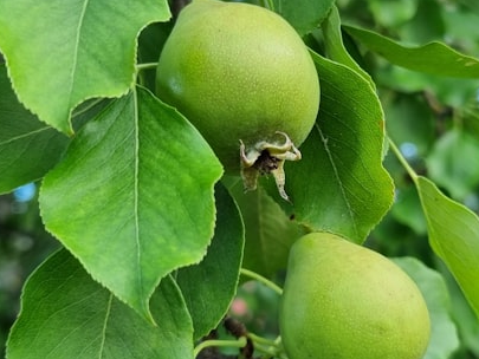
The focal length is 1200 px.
### I need the width of the small unripe fruit located at (241,84). Round it.
2 in

